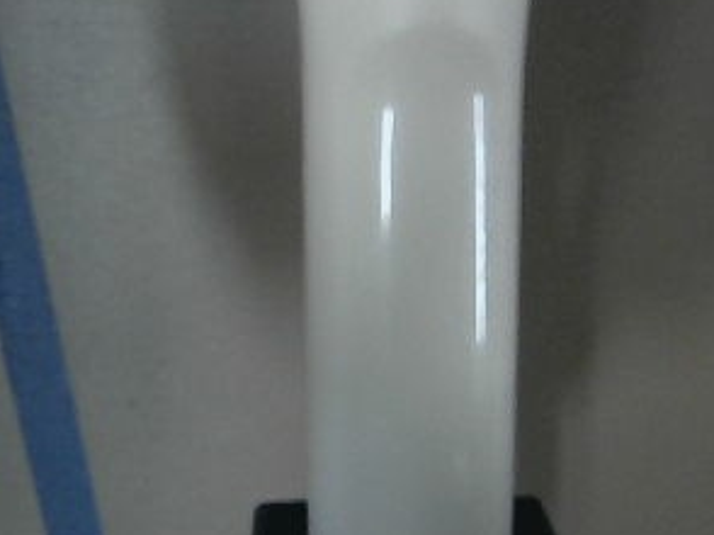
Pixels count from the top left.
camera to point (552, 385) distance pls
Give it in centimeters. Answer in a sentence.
The depth of point (552, 385) is 19.4 cm.
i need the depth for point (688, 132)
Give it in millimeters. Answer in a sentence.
From the viewpoint of this photo, point (688, 132) is 175 mm away.
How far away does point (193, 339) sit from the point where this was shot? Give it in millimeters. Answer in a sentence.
The depth of point (193, 339) is 187 mm.
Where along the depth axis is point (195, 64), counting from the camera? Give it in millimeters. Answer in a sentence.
The depth of point (195, 64) is 167 mm.
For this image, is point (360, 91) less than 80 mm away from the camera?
no
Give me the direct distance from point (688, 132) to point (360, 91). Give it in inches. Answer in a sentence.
The direct distance between point (688, 132) and point (360, 91) works out to 2.9 in.
